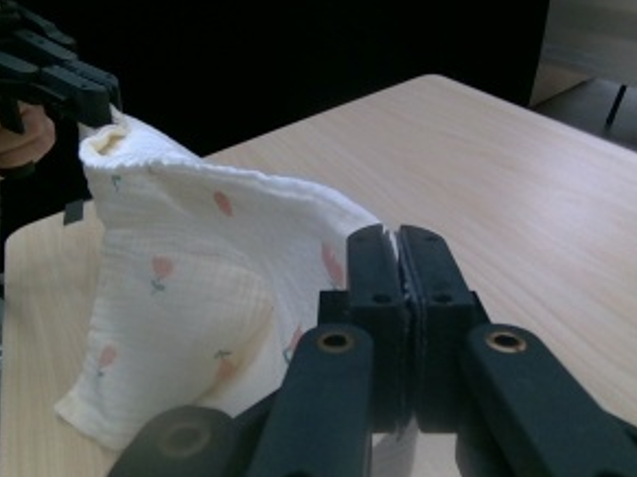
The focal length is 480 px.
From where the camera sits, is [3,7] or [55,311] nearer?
[3,7]

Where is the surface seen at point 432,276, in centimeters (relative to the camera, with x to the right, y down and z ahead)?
(2.0, 0.7, 8.2)

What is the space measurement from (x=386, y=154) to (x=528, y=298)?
0.255 metres

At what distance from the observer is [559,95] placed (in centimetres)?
187.1

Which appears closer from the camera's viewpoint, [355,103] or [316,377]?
[316,377]

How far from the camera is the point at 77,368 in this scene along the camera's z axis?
37.0 cm

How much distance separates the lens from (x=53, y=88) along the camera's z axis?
0.259 m

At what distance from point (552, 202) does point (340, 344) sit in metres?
0.415

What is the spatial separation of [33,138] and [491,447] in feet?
1.143

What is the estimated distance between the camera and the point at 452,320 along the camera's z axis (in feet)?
0.243

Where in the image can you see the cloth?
(193, 292)

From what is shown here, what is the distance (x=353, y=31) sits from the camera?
1077 mm

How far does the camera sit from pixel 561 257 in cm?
36.8

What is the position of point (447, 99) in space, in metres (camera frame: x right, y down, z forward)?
(0.173, -0.186, 0.623)

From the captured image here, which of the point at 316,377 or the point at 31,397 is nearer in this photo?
the point at 316,377

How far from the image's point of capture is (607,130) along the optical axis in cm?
165.4

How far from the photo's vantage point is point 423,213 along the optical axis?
444mm

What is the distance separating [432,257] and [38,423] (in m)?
0.353
